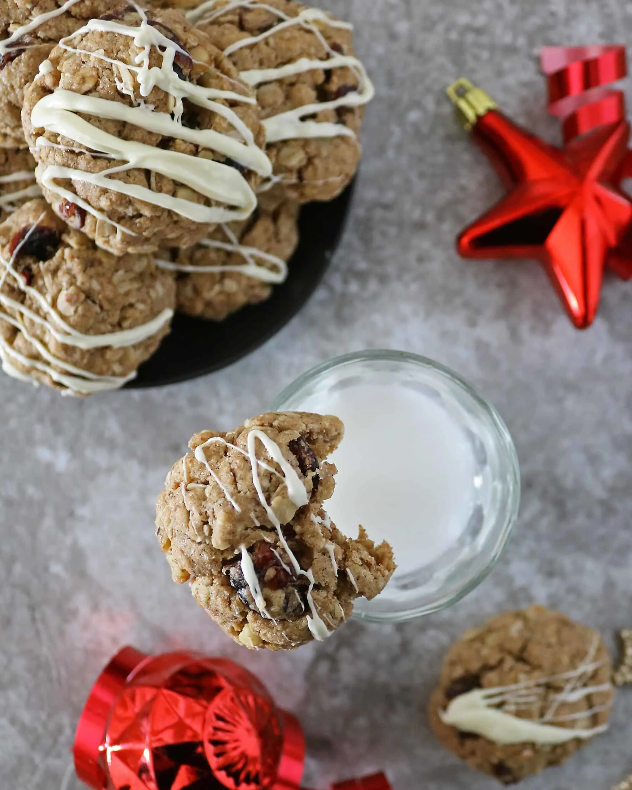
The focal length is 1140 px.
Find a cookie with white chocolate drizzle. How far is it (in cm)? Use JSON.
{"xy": [267, 531], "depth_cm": 28.4}
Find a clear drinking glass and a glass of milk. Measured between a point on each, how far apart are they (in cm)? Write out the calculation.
Clear drinking glass: pixel (481, 495), depth: about 35.1 cm
Glass of milk: pixel (416, 474), depth: about 34.5 cm
Difference in the image plane: about 2.2 cm
Depth difference = 35.1 - 34.5 = 0.6 cm
Distance = sqrt(difference in the image plane^2 + depth difference^2) = sqrt(2.2^2 + 0.6^2) = 2.3 cm
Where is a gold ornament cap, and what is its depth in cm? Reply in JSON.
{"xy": [470, 102], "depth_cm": 38.1}
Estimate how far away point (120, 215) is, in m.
0.306
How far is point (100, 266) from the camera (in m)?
0.325
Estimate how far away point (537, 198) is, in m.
0.368
